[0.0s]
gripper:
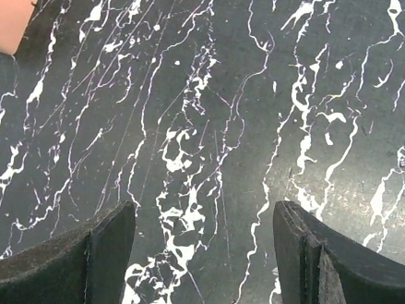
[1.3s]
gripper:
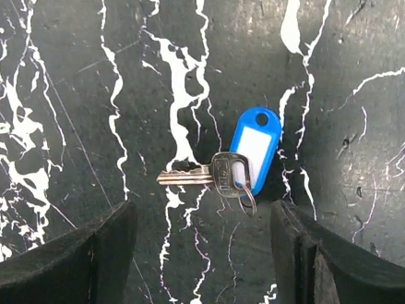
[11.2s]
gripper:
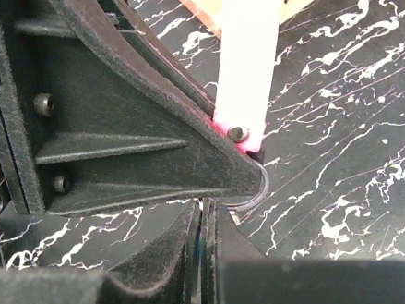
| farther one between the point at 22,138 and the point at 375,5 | the point at 375,5 |
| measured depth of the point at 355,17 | 42.2 cm |
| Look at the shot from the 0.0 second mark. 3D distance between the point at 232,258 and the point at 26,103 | 28.9 cm |
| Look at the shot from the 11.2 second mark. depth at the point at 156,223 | 38.8 cm |
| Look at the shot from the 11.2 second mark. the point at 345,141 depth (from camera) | 35.3 cm |
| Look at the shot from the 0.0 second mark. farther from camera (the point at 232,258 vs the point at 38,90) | the point at 38,90 |
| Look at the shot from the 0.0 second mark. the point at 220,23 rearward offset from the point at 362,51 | 4.9 cm |
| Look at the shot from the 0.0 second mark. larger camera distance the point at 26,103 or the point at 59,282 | the point at 26,103 |
